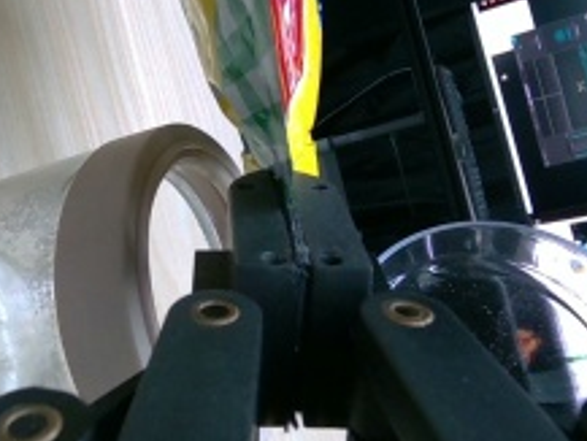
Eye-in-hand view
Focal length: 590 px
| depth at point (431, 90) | 131 cm |
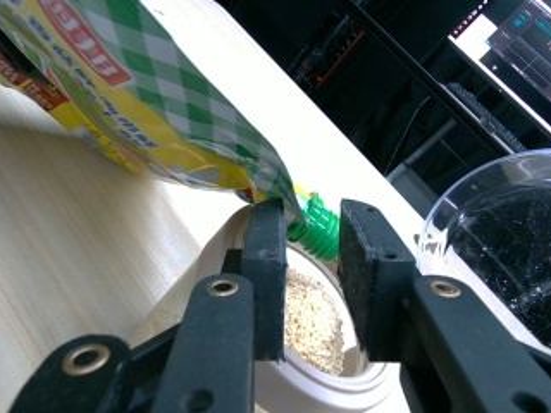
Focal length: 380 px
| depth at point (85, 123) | 21 cm |
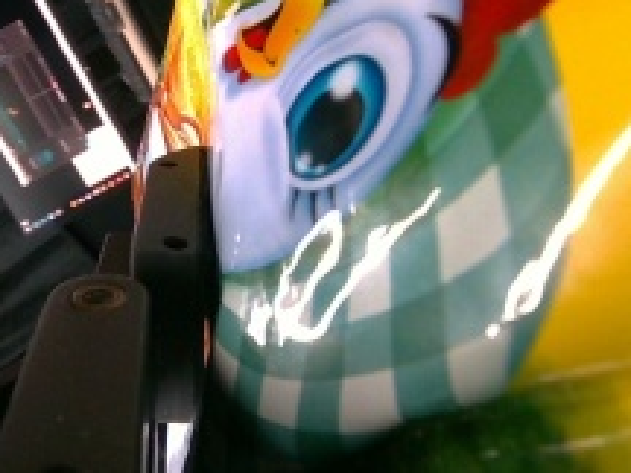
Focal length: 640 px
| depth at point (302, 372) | 7 cm |
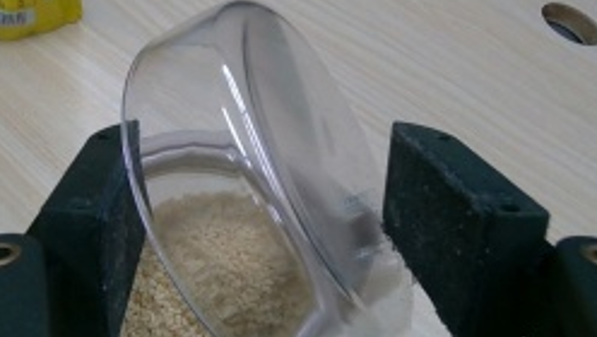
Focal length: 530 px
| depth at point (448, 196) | 8 cm |
